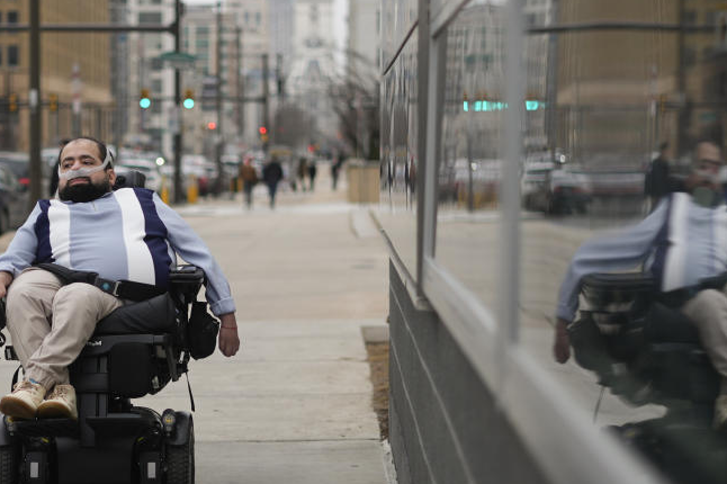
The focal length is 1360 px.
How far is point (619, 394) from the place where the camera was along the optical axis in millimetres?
2298

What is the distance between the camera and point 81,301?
5041 mm

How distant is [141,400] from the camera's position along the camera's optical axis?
790 centimetres

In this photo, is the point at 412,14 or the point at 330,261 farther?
the point at 330,261

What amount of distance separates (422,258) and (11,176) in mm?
25831

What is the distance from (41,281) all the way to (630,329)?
3455 millimetres

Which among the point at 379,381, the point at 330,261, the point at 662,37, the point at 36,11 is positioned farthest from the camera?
the point at 36,11

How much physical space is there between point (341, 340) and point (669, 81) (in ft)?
29.7

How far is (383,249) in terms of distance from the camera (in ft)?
69.9

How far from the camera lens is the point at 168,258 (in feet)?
18.0

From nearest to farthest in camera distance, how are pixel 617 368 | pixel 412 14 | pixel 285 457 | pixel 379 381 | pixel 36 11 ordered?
pixel 617 368
pixel 412 14
pixel 285 457
pixel 379 381
pixel 36 11

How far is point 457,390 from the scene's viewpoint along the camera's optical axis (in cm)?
312

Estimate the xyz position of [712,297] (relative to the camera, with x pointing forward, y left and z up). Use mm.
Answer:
(2277, -579, -92)

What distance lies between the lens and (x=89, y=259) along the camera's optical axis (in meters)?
5.39

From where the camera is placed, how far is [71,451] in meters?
5.21

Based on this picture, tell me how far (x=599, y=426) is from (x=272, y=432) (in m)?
5.34

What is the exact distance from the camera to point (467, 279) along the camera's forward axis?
114 inches

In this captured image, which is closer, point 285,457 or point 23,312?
point 23,312

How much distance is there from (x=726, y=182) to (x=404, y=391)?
134 inches

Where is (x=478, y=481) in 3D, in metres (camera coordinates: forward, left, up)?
(2.65, -0.22, -0.46)

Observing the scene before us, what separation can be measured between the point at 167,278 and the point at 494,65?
3026mm

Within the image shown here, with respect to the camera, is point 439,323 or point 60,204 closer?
point 439,323

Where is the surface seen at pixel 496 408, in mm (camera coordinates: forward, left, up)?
(2323, -226, -281)
